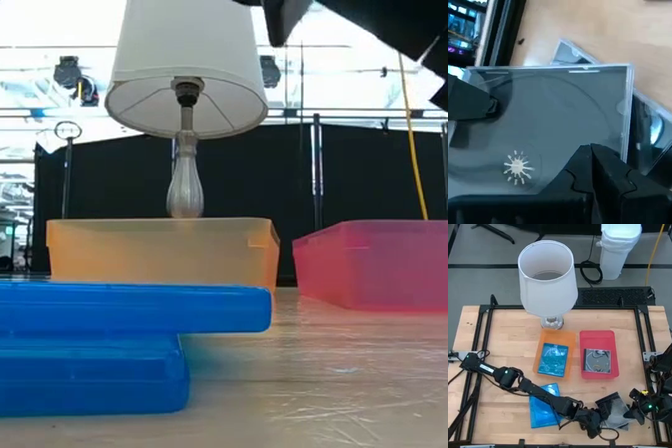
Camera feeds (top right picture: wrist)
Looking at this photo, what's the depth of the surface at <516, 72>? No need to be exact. 15 centimetres.
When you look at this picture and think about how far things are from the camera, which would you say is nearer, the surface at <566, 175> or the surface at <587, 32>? The surface at <566, 175>.
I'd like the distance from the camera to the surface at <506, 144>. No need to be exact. 14 centimetres.
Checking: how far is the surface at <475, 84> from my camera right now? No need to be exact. 16 centimetres.
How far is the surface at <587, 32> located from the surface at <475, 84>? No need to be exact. 9 centimetres.
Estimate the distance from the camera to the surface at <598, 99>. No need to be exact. 12 centimetres.
